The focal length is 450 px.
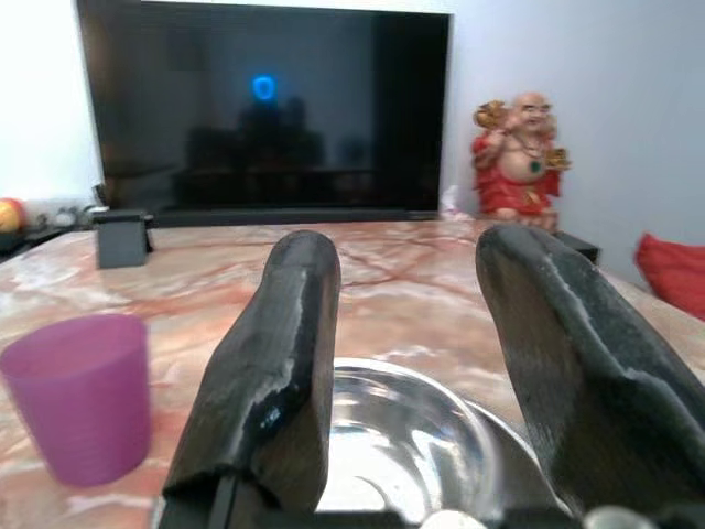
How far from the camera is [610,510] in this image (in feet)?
0.230

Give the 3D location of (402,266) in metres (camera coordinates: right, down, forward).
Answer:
(0.078, 0.010, 0.633)

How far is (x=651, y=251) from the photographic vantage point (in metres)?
0.918

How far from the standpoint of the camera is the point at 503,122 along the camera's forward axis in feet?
4.477

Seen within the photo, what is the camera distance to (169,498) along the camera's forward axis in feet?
0.206

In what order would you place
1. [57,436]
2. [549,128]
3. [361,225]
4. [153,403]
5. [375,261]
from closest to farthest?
[57,436] → [153,403] → [375,261] → [361,225] → [549,128]

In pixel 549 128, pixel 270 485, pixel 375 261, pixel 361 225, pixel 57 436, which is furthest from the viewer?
pixel 549 128

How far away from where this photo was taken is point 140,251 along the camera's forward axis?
0.645 metres

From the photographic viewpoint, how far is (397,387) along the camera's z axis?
27.2 centimetres

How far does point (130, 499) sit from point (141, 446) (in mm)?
31

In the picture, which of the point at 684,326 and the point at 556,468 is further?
the point at 684,326

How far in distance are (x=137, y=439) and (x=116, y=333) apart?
66mm

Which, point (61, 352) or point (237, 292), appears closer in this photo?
point (61, 352)

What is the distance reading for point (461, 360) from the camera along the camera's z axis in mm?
386

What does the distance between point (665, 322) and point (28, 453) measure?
1.889 ft

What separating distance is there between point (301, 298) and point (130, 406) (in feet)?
0.769

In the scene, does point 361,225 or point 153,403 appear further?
point 361,225

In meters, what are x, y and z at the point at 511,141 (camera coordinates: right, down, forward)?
(0.513, -0.370, 1.370)

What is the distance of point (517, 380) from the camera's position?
0.089m

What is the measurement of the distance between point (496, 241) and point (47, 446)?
273mm

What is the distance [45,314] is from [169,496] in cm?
52.2

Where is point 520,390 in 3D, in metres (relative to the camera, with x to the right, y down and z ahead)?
(0.034, 0.026, 0.087)

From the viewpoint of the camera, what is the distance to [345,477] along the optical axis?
24.9 centimetres
